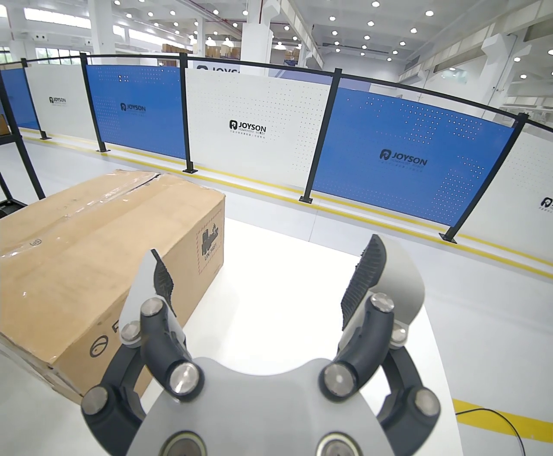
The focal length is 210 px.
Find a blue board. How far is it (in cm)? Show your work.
Location: (421, 160)
Opposite edges: (326, 135), (485, 177)
Apparent size = √((485 - 326)² + (177 - 135)²) = 164 px
True size ≈ 141.3 cm
Distance from the camera = focal length · true size / apparent size = 210 · 141.3 / 164 = 180.9 cm
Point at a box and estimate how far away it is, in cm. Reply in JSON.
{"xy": [71, 251], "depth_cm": 21.9}
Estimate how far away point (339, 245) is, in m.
1.646
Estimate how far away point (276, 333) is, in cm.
35.8
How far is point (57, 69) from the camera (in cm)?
221.1
